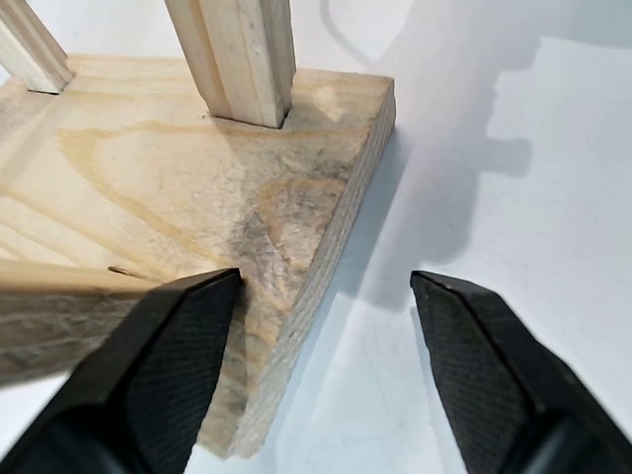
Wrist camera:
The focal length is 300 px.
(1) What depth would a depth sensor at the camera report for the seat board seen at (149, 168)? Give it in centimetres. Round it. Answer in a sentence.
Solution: Seen from the camera, the seat board seen at (149, 168) lies at a depth of 12 centimeters.
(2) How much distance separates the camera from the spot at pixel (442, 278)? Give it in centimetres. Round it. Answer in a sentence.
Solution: Measured from the camera, the spot at pixel (442, 278) is 9 centimeters away.
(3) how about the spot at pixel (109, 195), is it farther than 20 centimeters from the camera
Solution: no
